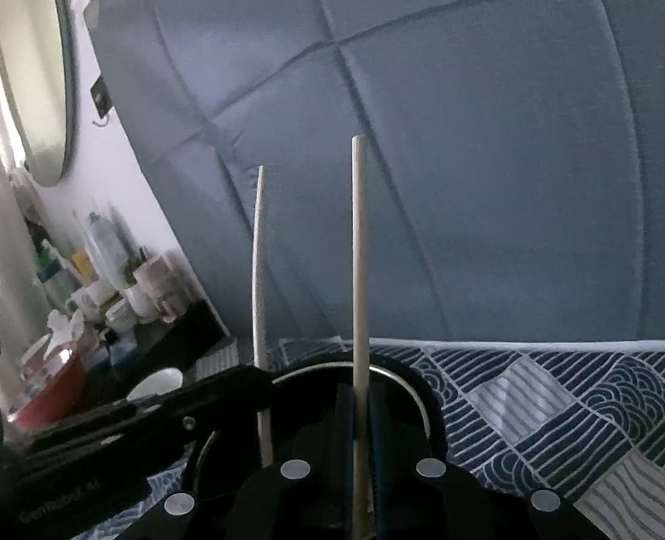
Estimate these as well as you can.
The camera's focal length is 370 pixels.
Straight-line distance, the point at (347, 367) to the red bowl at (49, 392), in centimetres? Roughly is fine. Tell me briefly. About 47 centimeters, straight-line.
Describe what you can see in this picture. A black gripper is around a thin, pale wooden stick, with a second stick standing beside it in a round black container, in front of a creased grey cloth and with assorted household items off to the left.
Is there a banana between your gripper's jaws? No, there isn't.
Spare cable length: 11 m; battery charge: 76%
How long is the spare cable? The spare cable is 11 m long.
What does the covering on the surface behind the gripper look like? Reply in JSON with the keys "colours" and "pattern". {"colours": ["dark blue", "white"], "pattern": "geometric patches with stripes and curved lines"}
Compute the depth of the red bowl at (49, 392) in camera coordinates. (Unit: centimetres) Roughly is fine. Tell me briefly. Somewhere near 39 centimeters.
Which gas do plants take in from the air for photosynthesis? Plants take in carbon dioxide for photosynthesis.
